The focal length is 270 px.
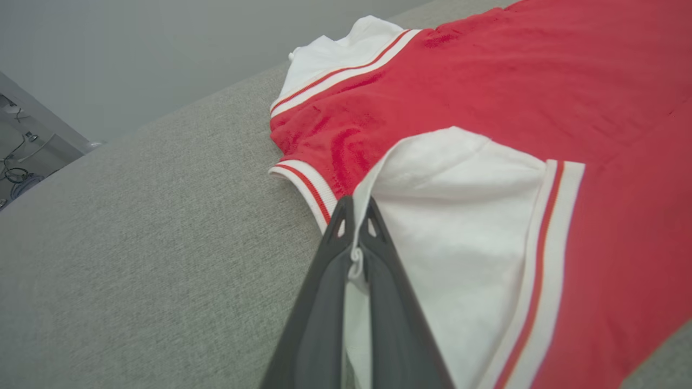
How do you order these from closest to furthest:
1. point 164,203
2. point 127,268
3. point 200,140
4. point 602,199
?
point 602,199 → point 127,268 → point 164,203 → point 200,140

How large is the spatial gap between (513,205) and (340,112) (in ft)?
0.385

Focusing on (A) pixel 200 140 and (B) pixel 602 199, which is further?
(A) pixel 200 140

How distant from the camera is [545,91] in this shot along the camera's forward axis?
0.183 m

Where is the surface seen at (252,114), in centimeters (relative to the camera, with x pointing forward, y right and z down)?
(23.3, -8.3, -6.3)

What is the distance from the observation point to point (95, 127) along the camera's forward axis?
46.3 cm

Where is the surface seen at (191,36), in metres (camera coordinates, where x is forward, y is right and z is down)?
(0.424, -0.253, -0.246)

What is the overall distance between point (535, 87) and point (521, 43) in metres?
0.060

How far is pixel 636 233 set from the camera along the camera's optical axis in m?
0.121

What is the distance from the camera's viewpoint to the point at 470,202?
13.5 cm

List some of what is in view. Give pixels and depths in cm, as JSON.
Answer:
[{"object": "pale wall", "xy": [135, 49], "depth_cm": 40.5}]

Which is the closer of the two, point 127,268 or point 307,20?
point 127,268

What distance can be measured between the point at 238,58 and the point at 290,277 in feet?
1.545

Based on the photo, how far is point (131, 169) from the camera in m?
0.225

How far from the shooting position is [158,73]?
0.444 metres

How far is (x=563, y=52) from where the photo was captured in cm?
20.4

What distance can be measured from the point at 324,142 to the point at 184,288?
0.118 metres

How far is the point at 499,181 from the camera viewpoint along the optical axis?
13.4 centimetres
